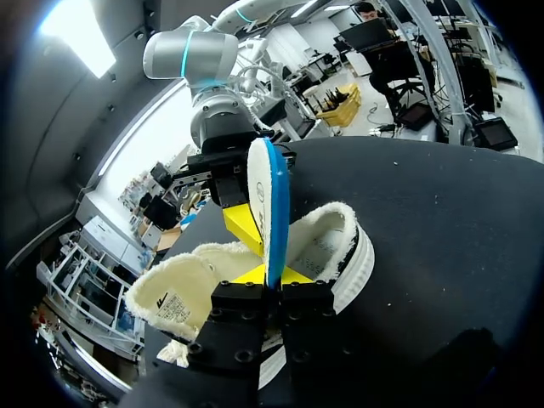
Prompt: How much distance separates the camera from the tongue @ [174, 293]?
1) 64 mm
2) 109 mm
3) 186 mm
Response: 2

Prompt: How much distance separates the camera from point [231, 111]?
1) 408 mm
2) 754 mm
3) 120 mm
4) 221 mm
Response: 4

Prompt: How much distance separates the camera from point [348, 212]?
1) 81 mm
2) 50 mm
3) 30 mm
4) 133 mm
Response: 4

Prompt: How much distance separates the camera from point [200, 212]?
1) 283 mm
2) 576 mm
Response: 2

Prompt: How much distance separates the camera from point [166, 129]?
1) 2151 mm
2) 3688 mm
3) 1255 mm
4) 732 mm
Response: 2

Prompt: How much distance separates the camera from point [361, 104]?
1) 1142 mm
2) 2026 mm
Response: 2

